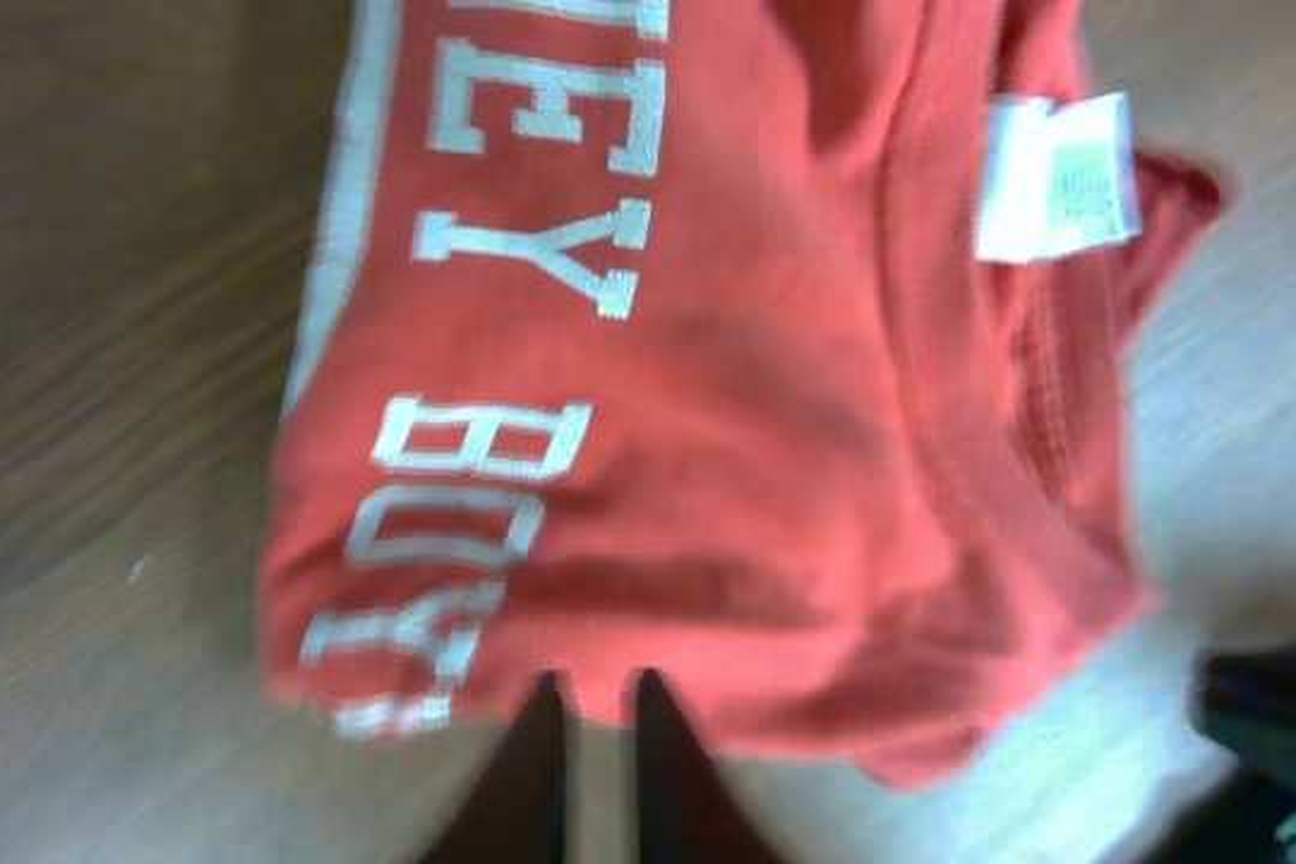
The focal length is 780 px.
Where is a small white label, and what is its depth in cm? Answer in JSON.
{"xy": [1062, 202], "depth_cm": 18.3}
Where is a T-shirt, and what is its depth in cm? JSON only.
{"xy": [704, 433], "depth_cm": 16.8}
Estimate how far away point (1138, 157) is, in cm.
19.1
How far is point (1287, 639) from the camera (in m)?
0.308
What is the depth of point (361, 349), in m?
0.153
